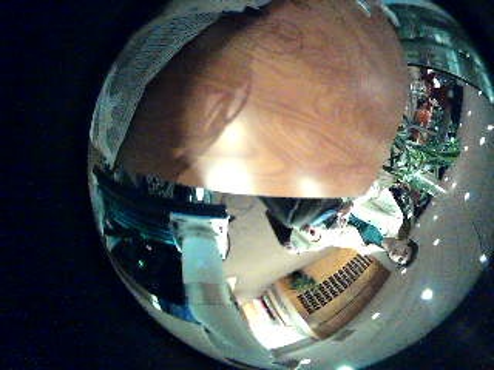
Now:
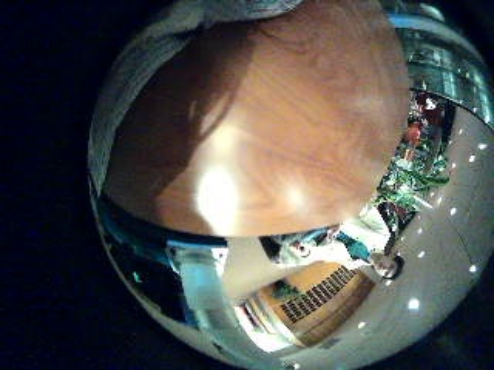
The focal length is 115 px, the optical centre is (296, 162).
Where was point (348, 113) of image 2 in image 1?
[324, 68]
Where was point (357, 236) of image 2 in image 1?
[369, 219]
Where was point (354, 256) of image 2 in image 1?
[367, 241]
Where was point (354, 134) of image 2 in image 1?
[337, 90]
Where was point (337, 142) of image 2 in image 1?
[317, 95]
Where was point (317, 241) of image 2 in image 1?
[327, 224]
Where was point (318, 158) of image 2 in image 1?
[298, 109]
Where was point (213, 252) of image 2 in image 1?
[213, 223]
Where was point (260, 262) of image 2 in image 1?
[273, 250]
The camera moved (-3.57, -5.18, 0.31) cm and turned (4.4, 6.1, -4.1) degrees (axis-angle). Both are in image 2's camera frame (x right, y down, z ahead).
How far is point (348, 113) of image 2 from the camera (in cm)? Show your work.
In image 1: (324, 68)
Lens distortion: too large to triangulate
Estimated depth ≈ 13.9 cm
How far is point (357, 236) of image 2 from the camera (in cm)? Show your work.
In image 1: (369, 219)
Lens distortion: too large to triangulate
Estimated depth ≈ 66.5 cm
